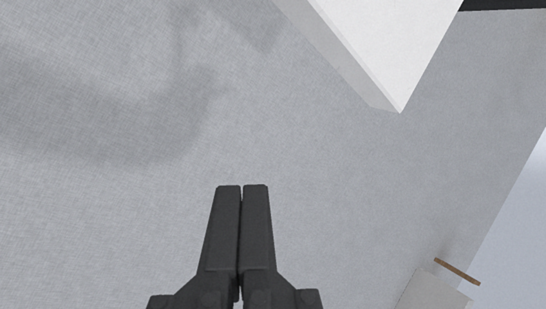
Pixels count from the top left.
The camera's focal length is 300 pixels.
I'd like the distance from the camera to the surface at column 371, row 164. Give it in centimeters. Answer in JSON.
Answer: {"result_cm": 156.9}
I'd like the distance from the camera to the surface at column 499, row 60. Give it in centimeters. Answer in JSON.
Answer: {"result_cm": 210.3}
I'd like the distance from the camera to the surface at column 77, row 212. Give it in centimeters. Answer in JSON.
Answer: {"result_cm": 80.3}
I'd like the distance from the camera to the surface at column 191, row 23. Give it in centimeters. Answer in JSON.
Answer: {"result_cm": 81.9}
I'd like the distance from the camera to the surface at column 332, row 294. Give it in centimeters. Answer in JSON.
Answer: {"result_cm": 176.8}
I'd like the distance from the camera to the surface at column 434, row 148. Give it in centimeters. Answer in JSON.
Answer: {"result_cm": 194.0}
